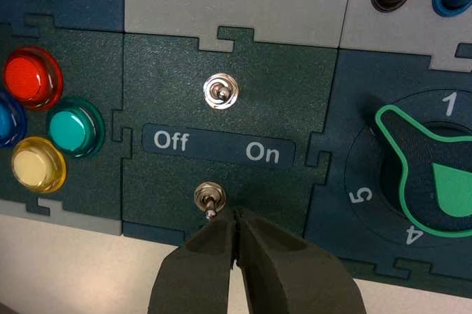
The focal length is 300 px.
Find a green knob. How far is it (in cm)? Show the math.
Pixel: (445, 177)
Endpoints: (420, 228), (452, 137)
Size in pixels = √((452 - 420)² + (228 - 137)²) = 96 px
Physical size ≈ 3.7 cm
Depth = focal length · physical size / size in pixels = 300 · 3.7 / 96 = 11.6 cm
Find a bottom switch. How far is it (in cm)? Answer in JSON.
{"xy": [210, 199], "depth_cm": 15.1}
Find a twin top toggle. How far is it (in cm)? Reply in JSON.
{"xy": [221, 91], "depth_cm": 13.9}
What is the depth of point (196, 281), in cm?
7.3
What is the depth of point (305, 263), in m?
0.08
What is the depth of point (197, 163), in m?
0.15
